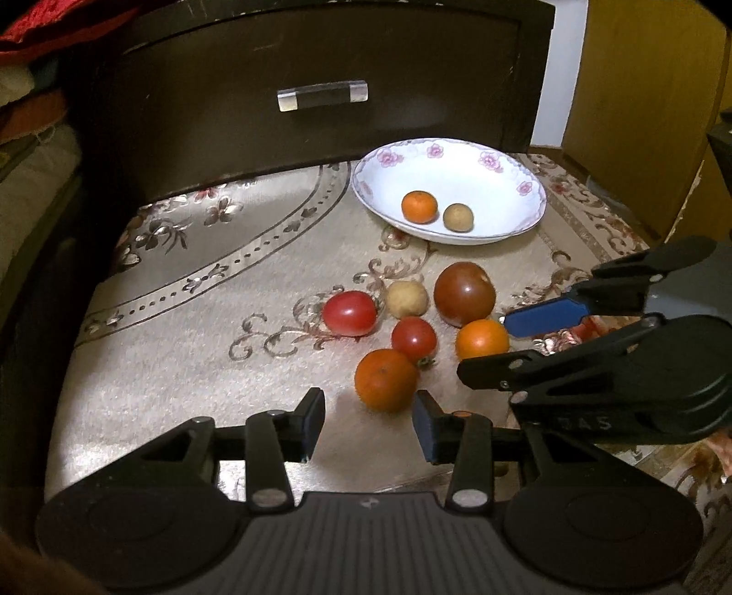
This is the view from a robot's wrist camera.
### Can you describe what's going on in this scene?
Several small round fruits or vegetables in red, orange, tan and brown sit on a beige patterned cloth, near a white dish with a floral rim. A black gripper reaches in from the bottom, and another black gripper on the right is by an orange fruit. Behind them is a dark panel with a silver handle.

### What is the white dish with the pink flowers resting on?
The beige patterned cloth.

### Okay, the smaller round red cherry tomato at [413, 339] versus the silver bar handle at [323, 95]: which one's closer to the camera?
smaller round red cherry tomato

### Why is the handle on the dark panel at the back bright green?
It isn't green; it's silver.

